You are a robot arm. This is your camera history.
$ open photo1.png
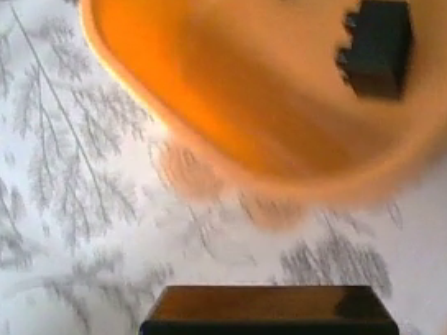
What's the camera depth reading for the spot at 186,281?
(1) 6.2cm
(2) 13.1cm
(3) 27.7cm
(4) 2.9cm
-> (3)
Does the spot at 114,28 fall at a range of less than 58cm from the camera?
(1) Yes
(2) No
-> (1)
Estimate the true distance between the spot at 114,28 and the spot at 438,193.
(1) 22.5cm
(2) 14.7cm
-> (2)
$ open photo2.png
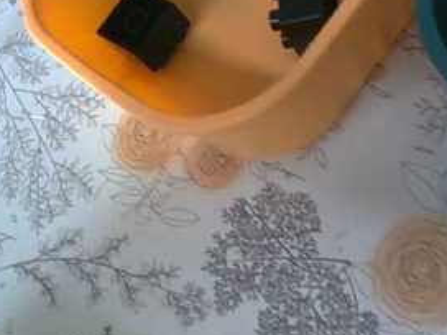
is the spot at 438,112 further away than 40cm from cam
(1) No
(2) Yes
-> (1)
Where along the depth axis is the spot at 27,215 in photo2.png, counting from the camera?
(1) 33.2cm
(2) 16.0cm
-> (1)
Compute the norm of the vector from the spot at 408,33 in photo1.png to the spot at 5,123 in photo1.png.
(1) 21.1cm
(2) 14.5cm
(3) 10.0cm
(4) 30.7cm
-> (1)
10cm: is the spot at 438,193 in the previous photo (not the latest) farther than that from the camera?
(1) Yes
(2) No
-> (1)
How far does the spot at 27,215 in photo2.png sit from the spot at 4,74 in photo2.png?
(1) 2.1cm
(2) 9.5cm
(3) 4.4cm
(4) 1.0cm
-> (2)
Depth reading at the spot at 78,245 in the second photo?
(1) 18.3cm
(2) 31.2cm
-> (2)
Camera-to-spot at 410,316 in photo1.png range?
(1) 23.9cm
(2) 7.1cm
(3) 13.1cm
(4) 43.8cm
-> (1)
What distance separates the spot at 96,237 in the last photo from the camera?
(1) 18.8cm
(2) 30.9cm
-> (2)
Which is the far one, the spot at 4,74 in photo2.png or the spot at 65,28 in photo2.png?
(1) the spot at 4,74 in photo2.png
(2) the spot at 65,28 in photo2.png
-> (1)
